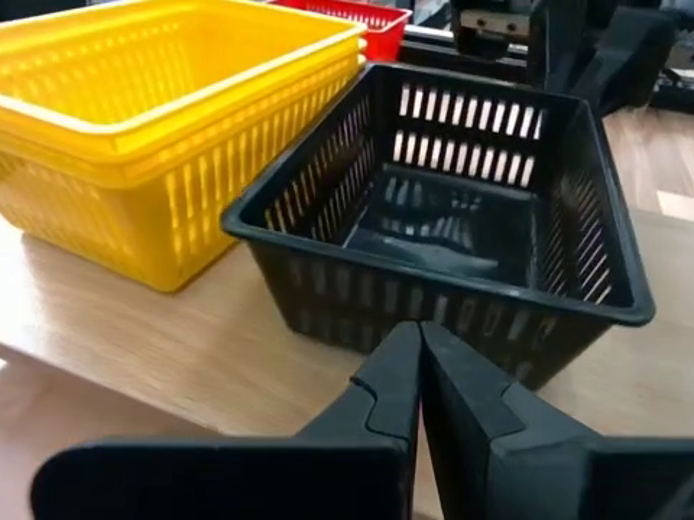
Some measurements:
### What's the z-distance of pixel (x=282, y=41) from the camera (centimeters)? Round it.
24 cm from the camera.

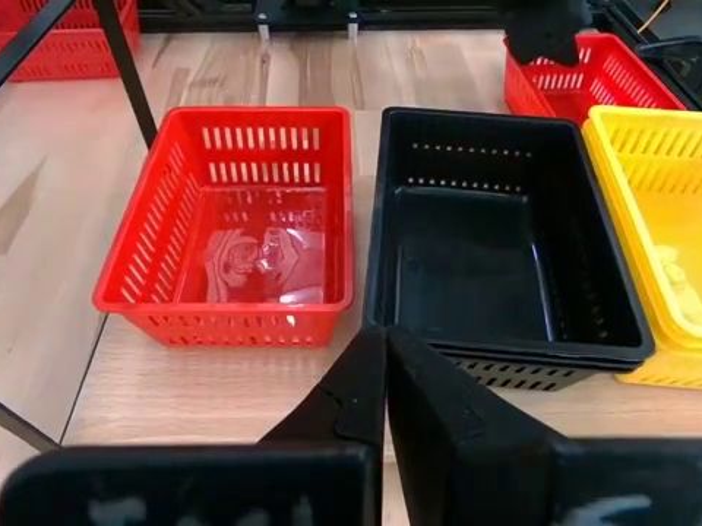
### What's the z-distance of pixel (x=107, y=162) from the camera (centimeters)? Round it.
42 cm from the camera.

